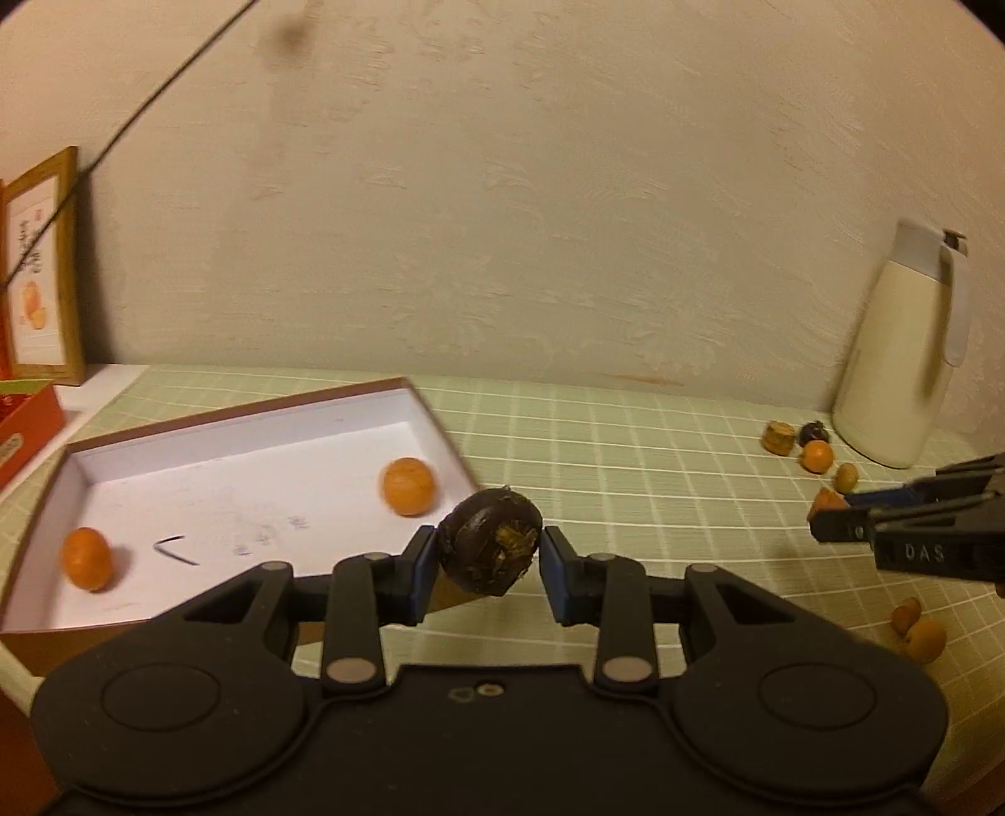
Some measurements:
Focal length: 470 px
<question>Width of the dark brown round fruit please.</question>
<answer>0.03 m</answer>
<question>Judging from the image, how far is the dark brown round fruit at pixel [490, 540] from the shallow white-lined box at pixel [252, 465]?</question>
<answer>0.29 m</answer>
<question>Is it the dark brown round fruit or the shallow white-lined box that's farther from the camera?</question>
<answer>The shallow white-lined box</answer>
